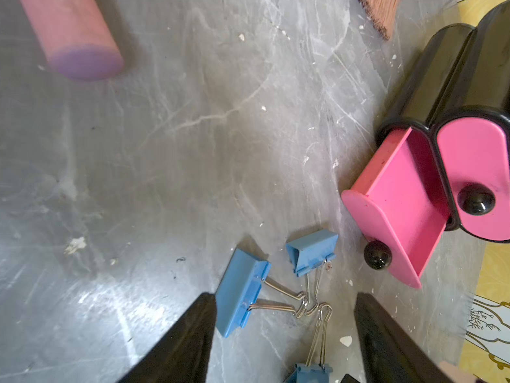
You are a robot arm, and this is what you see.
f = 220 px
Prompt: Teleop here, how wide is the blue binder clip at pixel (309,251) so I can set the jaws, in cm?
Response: I'd put it at 3.0 centimetres.

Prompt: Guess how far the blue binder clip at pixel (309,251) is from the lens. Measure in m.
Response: That's 0.196 metres.

